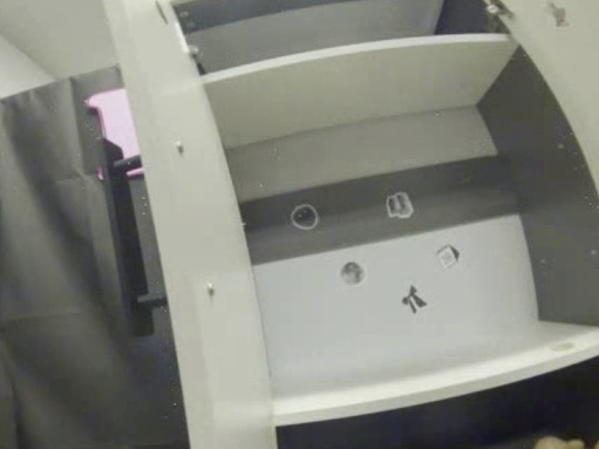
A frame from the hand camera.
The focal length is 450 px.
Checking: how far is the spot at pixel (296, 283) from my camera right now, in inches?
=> I'd say 28.7 inches.
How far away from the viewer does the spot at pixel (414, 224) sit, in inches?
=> The depth is 28.9 inches.
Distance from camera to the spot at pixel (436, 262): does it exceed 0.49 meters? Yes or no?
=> yes
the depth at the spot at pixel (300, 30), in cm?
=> Maybe 73.0 centimeters.
